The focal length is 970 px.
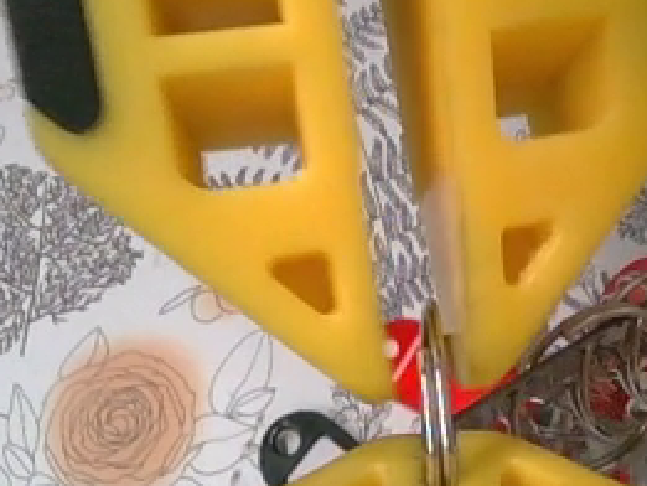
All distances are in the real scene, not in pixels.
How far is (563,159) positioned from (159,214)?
35 millimetres

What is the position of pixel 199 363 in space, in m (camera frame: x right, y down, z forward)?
(-0.032, 0.031, 0.270)

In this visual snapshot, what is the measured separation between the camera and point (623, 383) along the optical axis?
220 millimetres

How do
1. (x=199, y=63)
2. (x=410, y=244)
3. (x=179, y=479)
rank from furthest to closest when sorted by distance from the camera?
(x=410, y=244), (x=179, y=479), (x=199, y=63)

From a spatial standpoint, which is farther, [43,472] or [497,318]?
[43,472]

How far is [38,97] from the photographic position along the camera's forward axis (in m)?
0.079

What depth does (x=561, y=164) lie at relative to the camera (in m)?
0.084

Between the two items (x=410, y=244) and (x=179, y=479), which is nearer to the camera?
(x=179, y=479)

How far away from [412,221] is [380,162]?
0.023 m

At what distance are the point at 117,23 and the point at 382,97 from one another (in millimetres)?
231

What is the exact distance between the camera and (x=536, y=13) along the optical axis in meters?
0.080

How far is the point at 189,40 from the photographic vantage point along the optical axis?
0.079 m

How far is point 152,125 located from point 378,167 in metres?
0.215

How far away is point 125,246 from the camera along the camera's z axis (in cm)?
28.7

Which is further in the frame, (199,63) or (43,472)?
(43,472)

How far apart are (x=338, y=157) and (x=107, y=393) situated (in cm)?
20.1

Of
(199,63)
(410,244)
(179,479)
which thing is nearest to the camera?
(199,63)

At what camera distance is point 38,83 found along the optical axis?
0.258 ft

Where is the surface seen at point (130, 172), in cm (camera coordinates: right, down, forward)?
(-1.6, -0.6, 8.1)

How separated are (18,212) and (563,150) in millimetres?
239

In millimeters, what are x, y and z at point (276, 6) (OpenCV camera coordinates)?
(-4, -21, 87)

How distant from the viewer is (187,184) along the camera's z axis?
0.270 ft

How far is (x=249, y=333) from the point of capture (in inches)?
10.68
